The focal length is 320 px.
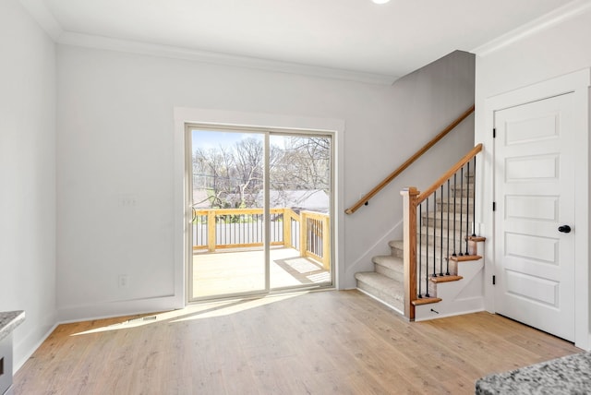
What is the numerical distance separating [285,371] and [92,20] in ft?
10.6

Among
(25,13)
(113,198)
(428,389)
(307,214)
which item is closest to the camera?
(428,389)

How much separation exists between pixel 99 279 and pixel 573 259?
417 cm

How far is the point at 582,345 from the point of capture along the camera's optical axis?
2498mm

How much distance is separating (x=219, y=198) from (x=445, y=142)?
313 cm

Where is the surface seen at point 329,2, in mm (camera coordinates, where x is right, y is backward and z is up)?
(262, -2516, 1516)

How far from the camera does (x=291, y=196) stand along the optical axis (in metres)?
3.92

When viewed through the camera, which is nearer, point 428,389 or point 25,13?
point 428,389

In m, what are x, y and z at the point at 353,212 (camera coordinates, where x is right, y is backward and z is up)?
(0.72, -4.02, -0.19)

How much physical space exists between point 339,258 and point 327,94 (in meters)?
2.01

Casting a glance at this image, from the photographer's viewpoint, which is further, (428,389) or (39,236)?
(39,236)

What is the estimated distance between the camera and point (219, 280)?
3.71 meters

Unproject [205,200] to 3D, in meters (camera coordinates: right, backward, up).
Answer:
(-1.00, -3.59, -0.04)

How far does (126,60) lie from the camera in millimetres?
3207

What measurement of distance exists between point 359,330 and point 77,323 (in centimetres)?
261

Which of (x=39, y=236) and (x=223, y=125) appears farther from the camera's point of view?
(x=223, y=125)

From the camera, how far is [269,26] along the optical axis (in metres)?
2.87

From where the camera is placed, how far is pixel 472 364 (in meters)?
2.29

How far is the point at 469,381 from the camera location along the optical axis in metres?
2.07

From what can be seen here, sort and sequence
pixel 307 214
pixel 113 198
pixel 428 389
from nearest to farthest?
1. pixel 428 389
2. pixel 113 198
3. pixel 307 214

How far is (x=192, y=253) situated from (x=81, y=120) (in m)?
1.69

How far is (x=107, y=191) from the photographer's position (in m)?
3.16

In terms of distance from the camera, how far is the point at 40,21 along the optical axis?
2.64 m
